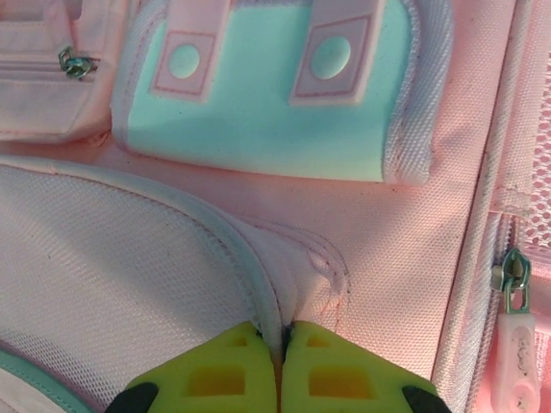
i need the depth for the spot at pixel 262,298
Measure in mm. 83 mm
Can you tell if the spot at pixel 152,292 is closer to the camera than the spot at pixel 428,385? No
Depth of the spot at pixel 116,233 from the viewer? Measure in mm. 105 mm
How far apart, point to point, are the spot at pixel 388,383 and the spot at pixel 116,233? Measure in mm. 80 mm
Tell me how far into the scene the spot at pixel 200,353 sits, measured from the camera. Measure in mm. 74 mm
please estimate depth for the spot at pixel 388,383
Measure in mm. 63 mm
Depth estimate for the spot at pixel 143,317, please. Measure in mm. 101 mm
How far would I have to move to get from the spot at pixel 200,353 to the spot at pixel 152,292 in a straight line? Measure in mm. 32 mm
